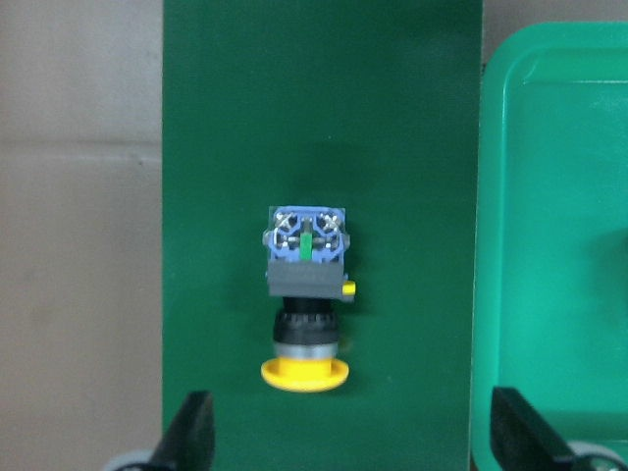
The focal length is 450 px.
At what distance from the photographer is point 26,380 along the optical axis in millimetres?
303

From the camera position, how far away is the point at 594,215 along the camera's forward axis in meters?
0.270

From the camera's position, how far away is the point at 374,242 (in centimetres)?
20.9

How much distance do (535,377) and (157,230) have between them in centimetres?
25.2

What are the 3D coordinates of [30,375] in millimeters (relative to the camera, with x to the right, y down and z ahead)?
(-194, 96, 303)

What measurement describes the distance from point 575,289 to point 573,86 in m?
0.121

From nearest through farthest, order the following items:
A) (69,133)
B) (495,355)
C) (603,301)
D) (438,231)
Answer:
(438,231)
(495,355)
(603,301)
(69,133)

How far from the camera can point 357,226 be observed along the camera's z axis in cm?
20.9

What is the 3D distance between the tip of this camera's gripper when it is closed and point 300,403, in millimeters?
63

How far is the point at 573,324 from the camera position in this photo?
273mm

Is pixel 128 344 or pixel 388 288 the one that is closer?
pixel 388 288

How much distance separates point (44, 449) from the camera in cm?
30.5

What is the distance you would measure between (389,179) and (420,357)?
84 mm

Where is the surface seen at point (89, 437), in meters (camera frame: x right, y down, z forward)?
(-0.154, 0.137, 0.302)

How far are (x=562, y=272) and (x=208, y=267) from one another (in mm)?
207

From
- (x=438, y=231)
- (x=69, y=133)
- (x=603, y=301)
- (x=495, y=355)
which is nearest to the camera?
(x=438, y=231)

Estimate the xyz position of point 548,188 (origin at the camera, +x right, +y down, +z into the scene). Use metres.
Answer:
(0.137, -0.026, 0.271)

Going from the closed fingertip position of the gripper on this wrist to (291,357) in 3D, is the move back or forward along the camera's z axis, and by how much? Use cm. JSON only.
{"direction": "forward", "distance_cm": 2.9}

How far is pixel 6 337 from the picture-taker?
0.992ft

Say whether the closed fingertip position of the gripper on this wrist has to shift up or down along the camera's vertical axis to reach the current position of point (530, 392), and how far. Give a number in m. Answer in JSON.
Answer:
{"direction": "down", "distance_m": 0.038}

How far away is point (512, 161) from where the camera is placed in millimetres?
271

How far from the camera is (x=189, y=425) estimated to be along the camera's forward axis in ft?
0.398

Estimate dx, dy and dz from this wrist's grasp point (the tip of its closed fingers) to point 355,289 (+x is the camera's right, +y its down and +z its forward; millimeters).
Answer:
(6, -33, 52)

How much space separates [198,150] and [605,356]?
0.862 feet

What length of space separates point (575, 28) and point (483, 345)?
176 mm

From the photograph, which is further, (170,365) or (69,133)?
(69,133)
